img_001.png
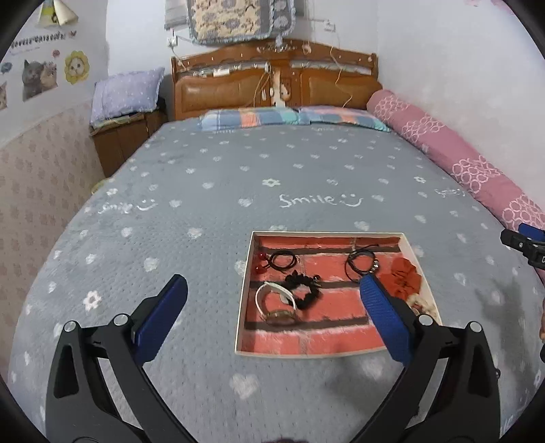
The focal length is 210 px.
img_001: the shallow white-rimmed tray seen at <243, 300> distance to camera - 30.2 cm.
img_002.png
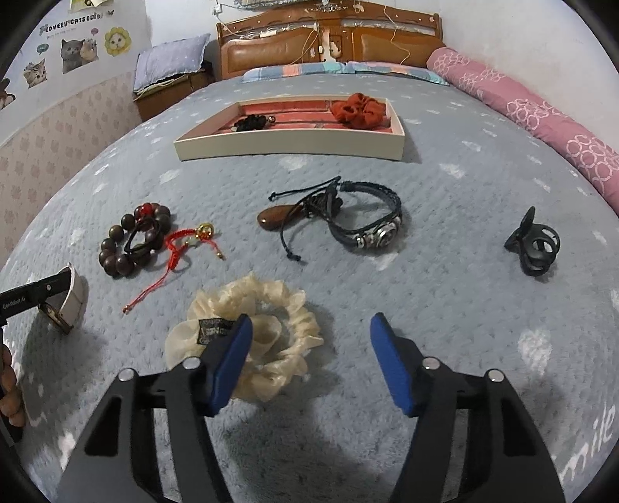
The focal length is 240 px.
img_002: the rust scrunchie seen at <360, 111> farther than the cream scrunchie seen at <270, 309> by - 18.8 cm.
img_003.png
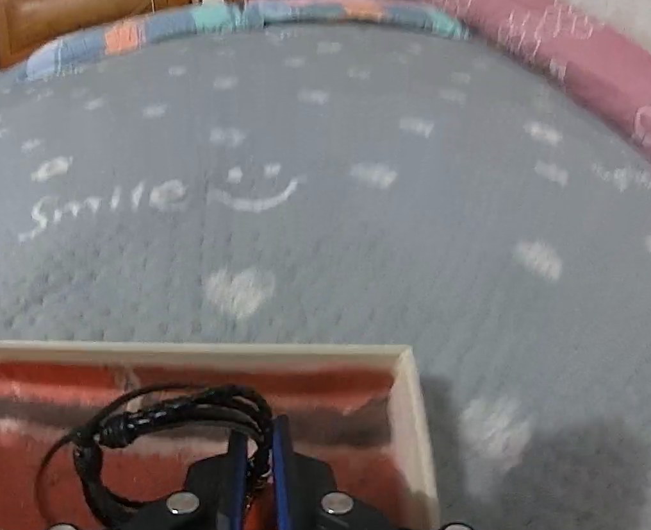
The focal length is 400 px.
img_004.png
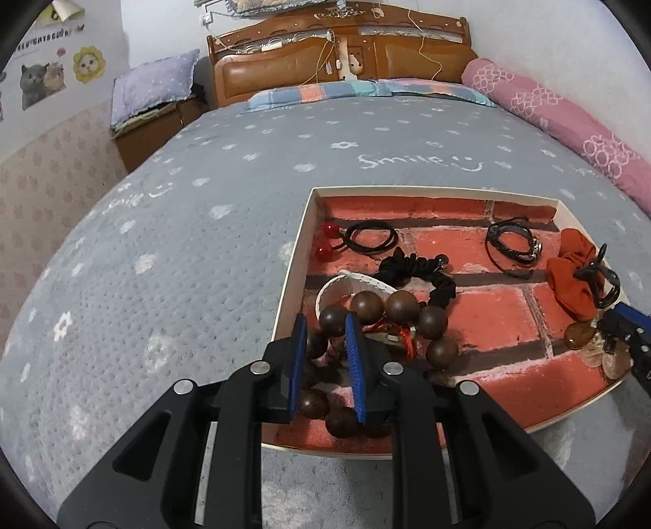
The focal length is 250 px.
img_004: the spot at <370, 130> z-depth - 54.1 cm.
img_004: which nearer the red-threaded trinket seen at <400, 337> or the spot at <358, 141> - The red-threaded trinket seen at <400, 337>.
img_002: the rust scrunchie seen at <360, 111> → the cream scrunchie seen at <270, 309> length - 33.7 cm.
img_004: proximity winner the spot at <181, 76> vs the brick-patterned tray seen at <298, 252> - The brick-patterned tray seen at <298, 252>.
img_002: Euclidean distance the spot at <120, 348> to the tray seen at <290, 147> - 27.9 cm.
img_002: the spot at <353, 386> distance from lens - 10.6 cm.
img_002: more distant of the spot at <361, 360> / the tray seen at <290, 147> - The tray seen at <290, 147>.
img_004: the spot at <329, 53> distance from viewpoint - 113.8 cm.
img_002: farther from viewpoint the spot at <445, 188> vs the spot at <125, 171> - The spot at <125, 171>.
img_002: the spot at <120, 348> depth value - 12.1 cm.
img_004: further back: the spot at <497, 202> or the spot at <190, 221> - The spot at <190, 221>.
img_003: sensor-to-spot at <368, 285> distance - 22.7 cm.
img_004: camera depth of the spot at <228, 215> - 31.7 cm.
